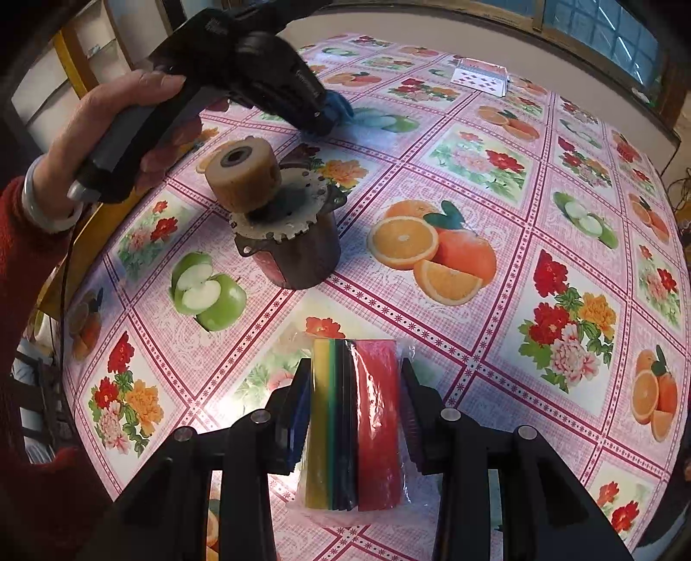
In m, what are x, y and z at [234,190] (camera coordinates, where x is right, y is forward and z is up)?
(-0.048, 0.095, 0.044)

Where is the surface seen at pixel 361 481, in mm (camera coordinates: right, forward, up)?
(4, 86, -72)

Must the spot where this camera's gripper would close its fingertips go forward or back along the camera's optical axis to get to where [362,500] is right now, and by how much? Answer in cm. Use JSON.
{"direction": "back", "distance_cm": 4.7}

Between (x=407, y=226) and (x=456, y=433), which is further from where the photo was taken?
(x=407, y=226)

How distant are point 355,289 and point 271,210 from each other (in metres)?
0.071

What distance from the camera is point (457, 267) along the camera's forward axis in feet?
0.550

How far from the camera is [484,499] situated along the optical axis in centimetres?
4.2

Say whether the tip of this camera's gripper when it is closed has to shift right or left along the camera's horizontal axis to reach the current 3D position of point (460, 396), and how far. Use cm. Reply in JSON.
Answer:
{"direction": "right", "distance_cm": 6.0}

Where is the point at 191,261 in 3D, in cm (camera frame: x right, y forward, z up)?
(-13.4, 19.1, 3.0)

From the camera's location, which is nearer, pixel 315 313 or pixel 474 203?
pixel 315 313

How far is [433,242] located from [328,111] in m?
0.162

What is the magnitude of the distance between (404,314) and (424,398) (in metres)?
0.076

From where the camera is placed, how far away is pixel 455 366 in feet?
0.466

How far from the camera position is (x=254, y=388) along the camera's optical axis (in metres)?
0.146

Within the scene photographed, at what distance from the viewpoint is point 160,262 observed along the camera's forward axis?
0.641 feet

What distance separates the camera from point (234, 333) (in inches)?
6.37

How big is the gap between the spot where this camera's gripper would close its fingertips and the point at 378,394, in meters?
0.029

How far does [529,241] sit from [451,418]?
16.7cm

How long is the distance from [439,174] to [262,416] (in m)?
0.219

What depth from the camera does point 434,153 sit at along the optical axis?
8.49 inches

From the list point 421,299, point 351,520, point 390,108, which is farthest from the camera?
point 390,108

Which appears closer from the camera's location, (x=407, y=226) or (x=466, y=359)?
(x=466, y=359)

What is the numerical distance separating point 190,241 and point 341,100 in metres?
0.199

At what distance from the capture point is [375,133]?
235 mm

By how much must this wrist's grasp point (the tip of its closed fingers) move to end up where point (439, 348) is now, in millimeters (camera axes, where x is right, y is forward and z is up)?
(50, 18, 7)

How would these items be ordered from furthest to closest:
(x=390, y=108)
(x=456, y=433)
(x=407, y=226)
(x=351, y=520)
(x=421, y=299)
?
(x=390, y=108)
(x=407, y=226)
(x=421, y=299)
(x=351, y=520)
(x=456, y=433)

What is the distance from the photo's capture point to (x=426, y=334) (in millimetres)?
152
